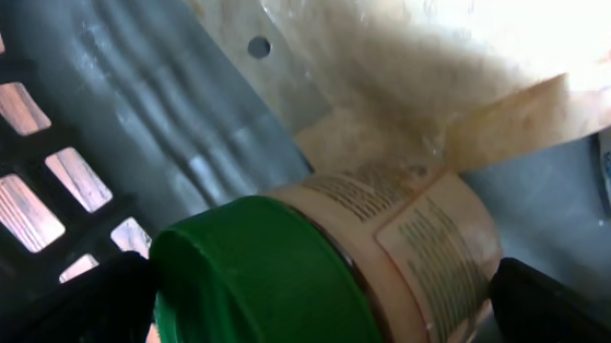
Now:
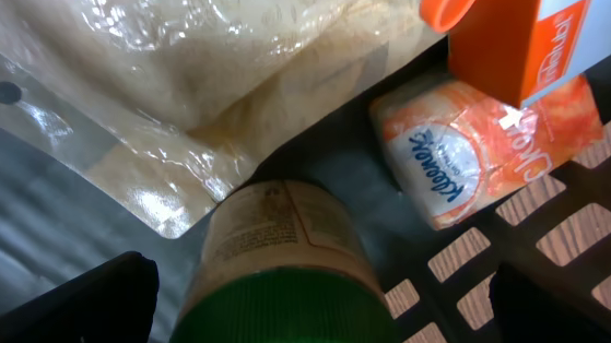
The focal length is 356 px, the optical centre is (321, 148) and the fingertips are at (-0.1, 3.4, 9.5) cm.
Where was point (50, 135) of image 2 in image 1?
[278, 94]
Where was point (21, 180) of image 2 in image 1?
[230, 127]
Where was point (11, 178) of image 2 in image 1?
[222, 123]
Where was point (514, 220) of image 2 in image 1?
out of view
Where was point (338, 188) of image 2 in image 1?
[523, 202]
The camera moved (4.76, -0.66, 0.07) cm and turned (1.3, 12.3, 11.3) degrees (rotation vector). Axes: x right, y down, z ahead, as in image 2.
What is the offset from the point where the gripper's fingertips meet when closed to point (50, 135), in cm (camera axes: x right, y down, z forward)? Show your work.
In image 1: (278, 94)
Lens distortion: small
Without the rotation = (278, 94) rotated by (-1.3, -12.3, -11.3) degrees = (188, 117)
Shift in x = 188 - 50 = 138 px
Pixels from centre = 188 - 321 = -133 px
Depth = (focal length × move right - pixels from centre × move ahead) / shift = (356 × 4.76 - (-133) × 0.07) / 138 = (1694.56 - (-9.31)) / 138 = 1703.87 / 138 = 12.3 cm
Right of the camera = (x - centre x) × depth / focal length = (50 - 321) × 12.3 / 356 = -9.4 cm
Down from the camera = (y - centre y) × depth / focal length = (135 - 148) × 12.3 / 356 = -0.4 cm
From the fingertips = (right, down, depth) - fingertips = (-9.4, -0.4, 12.3) - (-0.1, 3.4, 9.5) = (-9.3, -3.8, 2.8) cm
Would closing now pinch that exact spot? no
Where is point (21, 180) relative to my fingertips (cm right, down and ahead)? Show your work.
In image 1: (230, 127)
Lens distortion: small
Without the rotation = (230, 127) rotated by (-1.3, -12.3, -11.3) degrees = (141, 161)
Shift in x = 141 - 21 = 120 px
Pixels from centre = 141 - 321 = -180 px
Depth = (focal length × move right - pixels from centre × move ahead) / shift = (356 × 4.76 - (-180) × 0.07) / 120 = (1694.56 - (-12.6)) / 120 = 1707.16 / 120 = 14.2 cm
Right of the camera = (x - centre x) × depth / focal length = (21 - 321) × 14.2 / 356 = -12.0 cm
Down from the camera = (y - centre y) × depth / focal length = (180 - 148) × 14.2 / 356 = 1.3 cm
From the fingertips = (right, down, depth) - fingertips = (-12.0, 1.3, 14.2) - (-0.1, 3.4, 9.5) = (-11.9, -2.1, 4.7) cm
Would closing now pinch that exact spot? no
